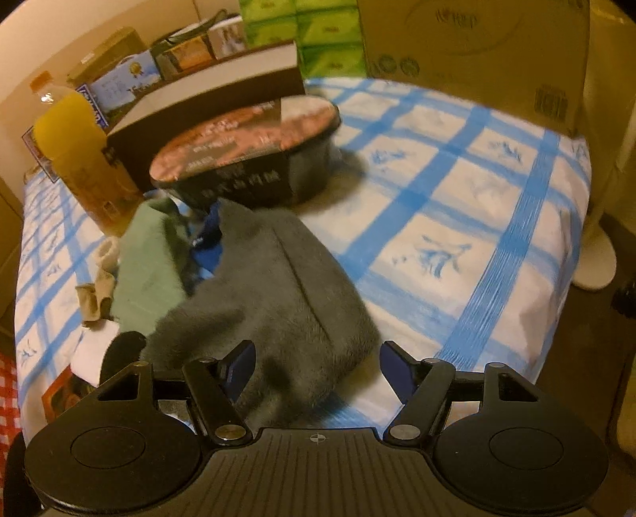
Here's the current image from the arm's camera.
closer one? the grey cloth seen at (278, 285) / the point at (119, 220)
the grey cloth seen at (278, 285)

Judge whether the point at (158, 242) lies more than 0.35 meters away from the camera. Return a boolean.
false

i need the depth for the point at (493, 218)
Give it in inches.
10.0 inches

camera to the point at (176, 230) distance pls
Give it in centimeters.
27.9 centimeters

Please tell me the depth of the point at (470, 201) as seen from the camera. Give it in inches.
10.8 inches

